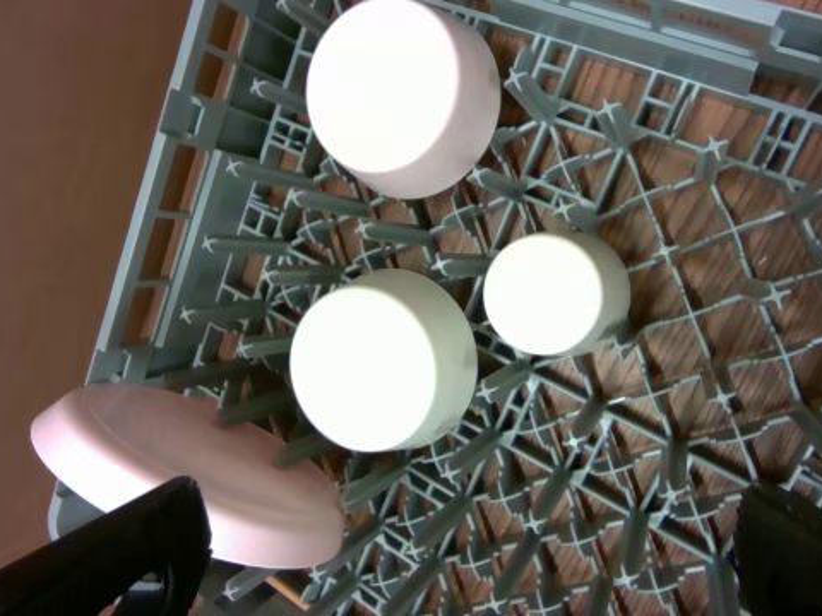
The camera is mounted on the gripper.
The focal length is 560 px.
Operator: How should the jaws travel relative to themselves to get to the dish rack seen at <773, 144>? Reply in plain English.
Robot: The hand-frame displacement from the fingertips to the dish rack seen at <773, 144> is 17.4 cm right, 2.4 cm up and 25.9 cm forward.
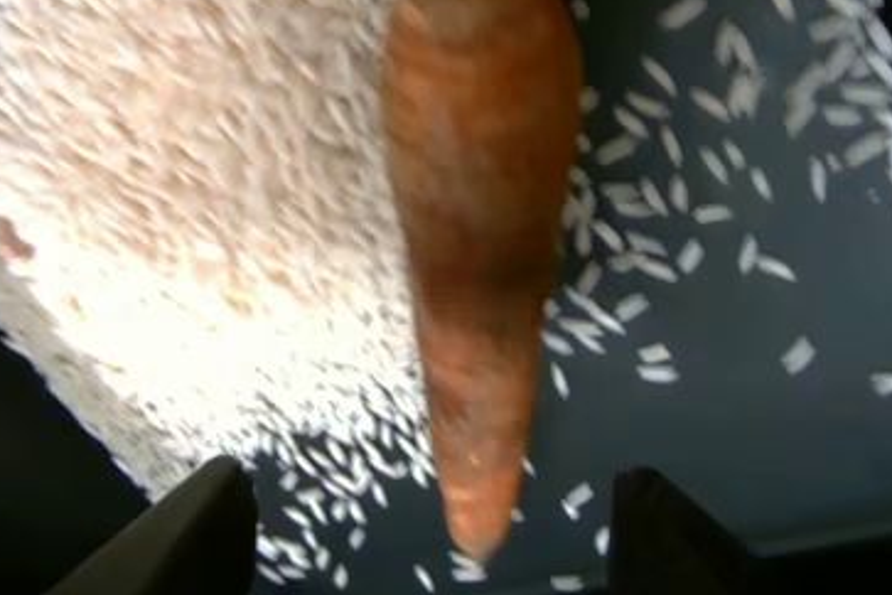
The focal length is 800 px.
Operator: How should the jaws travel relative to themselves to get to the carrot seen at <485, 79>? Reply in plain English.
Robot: The hand-frame displacement from the fingertips to the carrot seen at <485, 79> is 0.7 cm right, 4.5 cm up and 2.1 cm forward.
